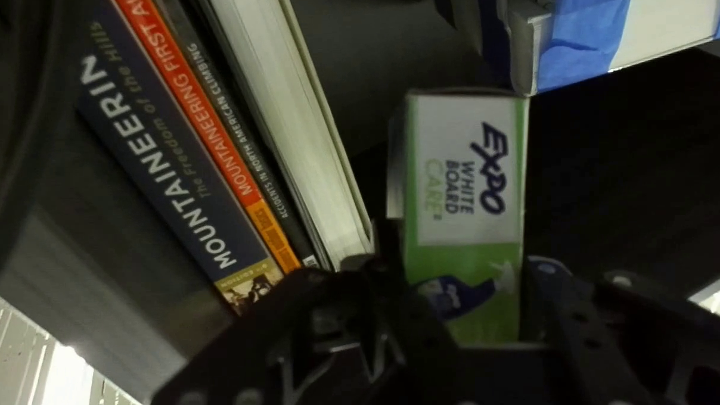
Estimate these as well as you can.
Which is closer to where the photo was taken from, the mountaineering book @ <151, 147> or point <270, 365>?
Comparing how far the mountaineering book @ <151, 147> and point <270, 365> are from the camera, the nearer is point <270, 365>.
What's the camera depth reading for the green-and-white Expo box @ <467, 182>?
The camera is separated from the green-and-white Expo box @ <467, 182> by 12.5 cm.
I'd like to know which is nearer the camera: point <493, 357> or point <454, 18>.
Comparing point <493, 357> with point <454, 18>, the nearer to the camera is point <493, 357>.
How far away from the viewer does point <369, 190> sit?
In this image, the depth of point <369, 190> is roughly 51.8 cm.
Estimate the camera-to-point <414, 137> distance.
Looking through the camera, point <414, 137> is about 12.3 cm away.
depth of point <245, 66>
The camera is separated from point <245, 66> by 19.0 cm.
